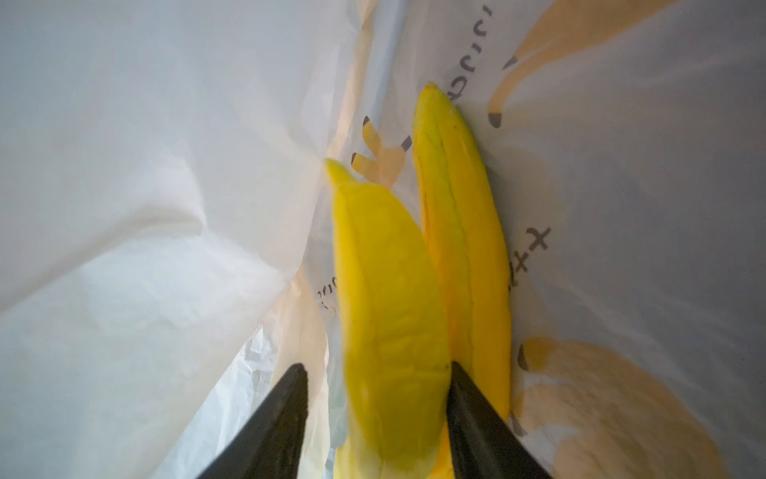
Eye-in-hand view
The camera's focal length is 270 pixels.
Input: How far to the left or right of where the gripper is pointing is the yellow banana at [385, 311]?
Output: right 0.2 cm
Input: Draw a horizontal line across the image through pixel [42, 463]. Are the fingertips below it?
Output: no
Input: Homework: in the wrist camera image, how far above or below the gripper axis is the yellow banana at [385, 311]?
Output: up 3.5 cm
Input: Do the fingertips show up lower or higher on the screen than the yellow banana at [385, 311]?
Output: lower
